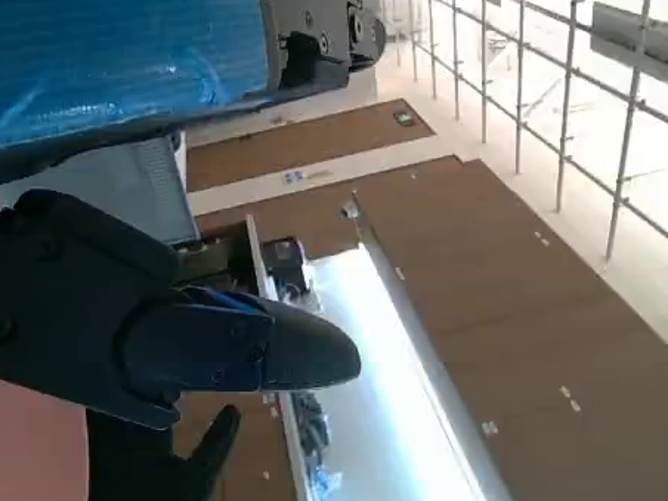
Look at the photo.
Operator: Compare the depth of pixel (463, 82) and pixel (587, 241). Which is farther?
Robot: pixel (463, 82)
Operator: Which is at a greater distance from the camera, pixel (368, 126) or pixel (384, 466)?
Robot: pixel (368, 126)
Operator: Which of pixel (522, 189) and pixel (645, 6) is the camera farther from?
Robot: pixel (522, 189)
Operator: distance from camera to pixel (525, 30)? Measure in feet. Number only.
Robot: 12.8
